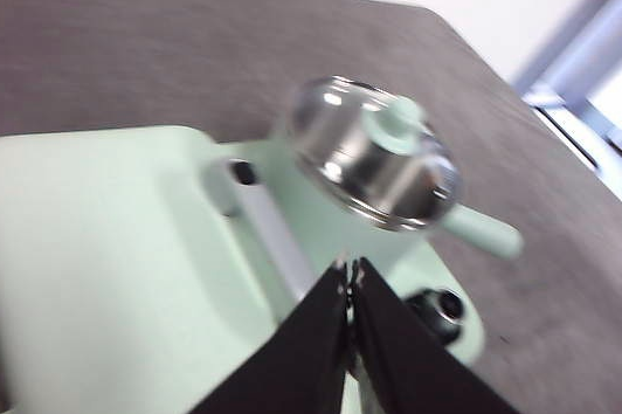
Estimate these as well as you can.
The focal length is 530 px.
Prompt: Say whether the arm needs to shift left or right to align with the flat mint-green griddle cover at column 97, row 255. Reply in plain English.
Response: Aligning the TCP with the flat mint-green griddle cover at column 97, row 255 requires a shift to the left.

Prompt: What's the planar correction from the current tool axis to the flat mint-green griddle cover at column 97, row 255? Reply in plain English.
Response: In the gripper's own frame, pointing the fingers straight at the flat mint-green griddle cover at column 97, row 255 calls for a shift of 14.7cm left and 9.5cm down.

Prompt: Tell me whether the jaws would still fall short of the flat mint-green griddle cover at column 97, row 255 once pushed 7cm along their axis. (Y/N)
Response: Y

